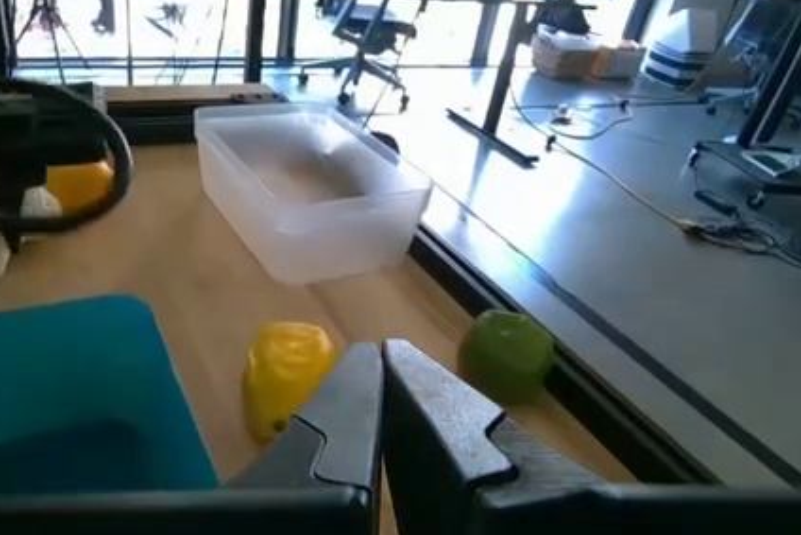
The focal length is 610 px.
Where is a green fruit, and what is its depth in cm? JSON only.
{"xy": [505, 352], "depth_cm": 33.6}
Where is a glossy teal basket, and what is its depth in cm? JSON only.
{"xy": [19, 401], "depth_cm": 27.5}
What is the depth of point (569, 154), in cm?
332.4
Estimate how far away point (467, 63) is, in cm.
417.8
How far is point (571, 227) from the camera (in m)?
2.56
